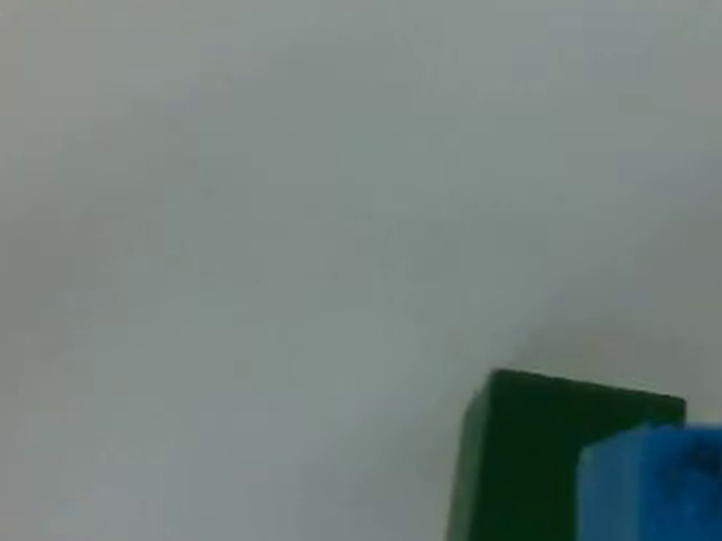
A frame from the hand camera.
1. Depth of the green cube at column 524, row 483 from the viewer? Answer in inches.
12.1 in
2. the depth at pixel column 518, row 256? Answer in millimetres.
380 mm
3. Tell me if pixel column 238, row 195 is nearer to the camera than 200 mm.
No
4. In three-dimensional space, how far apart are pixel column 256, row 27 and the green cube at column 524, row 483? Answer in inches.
6.5 in
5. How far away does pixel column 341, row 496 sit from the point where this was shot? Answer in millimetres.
355 mm
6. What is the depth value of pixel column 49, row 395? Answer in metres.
0.358 m
